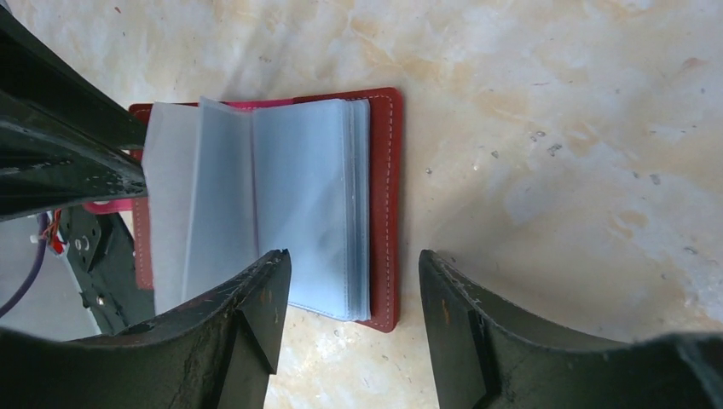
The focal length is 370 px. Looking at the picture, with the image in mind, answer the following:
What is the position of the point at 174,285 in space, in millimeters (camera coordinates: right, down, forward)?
(-81, 34, 158)

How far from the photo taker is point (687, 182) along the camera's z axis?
0.103m

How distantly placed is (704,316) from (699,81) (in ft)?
0.217

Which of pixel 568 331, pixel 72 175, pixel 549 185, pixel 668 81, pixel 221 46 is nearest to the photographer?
pixel 568 331

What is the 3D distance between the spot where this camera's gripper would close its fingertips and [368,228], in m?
0.016

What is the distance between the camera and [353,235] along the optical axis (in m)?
0.157

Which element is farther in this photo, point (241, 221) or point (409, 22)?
point (241, 221)

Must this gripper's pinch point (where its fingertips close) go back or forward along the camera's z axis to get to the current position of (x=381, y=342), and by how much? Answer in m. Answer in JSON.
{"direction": "forward", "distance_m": 0.022}

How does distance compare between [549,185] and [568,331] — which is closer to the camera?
[568,331]

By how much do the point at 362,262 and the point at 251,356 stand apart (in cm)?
7.1

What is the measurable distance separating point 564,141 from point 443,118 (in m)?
0.042

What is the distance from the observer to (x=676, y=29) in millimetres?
100

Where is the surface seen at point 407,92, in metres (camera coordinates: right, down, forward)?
(0.018, -0.046, 0.147)

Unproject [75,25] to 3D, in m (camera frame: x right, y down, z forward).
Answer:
(-0.242, -0.153, 0.308)

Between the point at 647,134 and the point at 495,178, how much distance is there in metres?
0.045

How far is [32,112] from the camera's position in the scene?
0.135 m

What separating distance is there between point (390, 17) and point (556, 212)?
9.7 cm

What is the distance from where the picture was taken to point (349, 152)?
15.1cm

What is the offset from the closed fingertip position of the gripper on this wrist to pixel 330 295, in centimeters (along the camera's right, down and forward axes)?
(-1.0, 1.9, 1.5)

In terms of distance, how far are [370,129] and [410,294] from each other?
0.072m

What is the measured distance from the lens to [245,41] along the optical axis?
194 millimetres

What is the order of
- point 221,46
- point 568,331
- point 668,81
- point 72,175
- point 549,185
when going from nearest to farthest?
1. point 568,331
2. point 668,81
3. point 549,185
4. point 72,175
5. point 221,46

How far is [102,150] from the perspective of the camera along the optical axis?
15.5 cm

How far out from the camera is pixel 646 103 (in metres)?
0.105

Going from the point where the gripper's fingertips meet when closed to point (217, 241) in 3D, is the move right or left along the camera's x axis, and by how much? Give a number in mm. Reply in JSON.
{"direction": "left", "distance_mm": 61}

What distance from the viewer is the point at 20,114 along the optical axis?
0.426 feet

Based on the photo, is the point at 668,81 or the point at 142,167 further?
the point at 142,167
